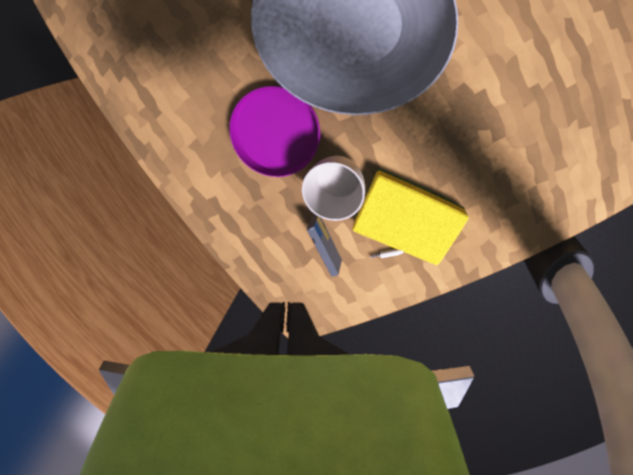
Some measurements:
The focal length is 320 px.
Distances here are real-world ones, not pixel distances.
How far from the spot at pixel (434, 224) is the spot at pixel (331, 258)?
12.4 cm
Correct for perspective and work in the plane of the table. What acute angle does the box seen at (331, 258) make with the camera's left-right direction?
64 deg
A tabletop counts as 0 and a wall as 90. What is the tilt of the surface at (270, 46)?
53 deg
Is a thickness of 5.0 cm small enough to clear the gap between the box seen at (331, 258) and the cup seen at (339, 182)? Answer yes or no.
no
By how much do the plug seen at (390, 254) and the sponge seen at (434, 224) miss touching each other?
0.8 cm
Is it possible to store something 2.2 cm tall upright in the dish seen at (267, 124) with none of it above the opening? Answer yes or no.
no
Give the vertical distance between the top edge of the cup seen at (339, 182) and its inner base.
4.3 cm
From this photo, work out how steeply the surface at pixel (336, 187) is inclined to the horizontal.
0 deg
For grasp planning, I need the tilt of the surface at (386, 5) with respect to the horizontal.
0 deg
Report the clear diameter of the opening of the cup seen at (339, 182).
5.9 cm
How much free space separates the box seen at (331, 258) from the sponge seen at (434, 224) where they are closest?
3.6 cm
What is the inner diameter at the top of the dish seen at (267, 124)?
9.8 cm
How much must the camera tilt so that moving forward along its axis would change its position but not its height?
56 deg
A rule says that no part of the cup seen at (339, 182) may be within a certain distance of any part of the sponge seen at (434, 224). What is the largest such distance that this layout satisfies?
0.6 cm
